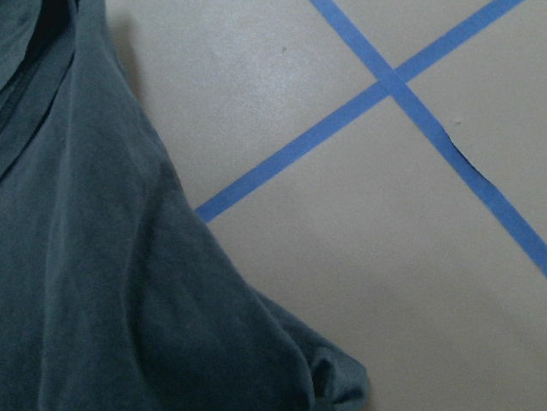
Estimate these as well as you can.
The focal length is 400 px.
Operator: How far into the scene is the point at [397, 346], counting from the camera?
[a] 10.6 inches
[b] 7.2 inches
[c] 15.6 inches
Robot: [b] 7.2 inches
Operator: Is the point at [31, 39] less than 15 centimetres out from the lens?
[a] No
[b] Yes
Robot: [a] No
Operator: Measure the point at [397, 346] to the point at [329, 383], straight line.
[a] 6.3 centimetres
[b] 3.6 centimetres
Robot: [b] 3.6 centimetres
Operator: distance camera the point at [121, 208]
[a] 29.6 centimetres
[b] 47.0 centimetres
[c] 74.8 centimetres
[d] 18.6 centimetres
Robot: [d] 18.6 centimetres
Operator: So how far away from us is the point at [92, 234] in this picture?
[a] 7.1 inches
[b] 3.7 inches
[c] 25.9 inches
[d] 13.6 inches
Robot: [a] 7.1 inches
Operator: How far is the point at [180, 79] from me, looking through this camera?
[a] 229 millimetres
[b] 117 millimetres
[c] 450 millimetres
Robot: [a] 229 millimetres
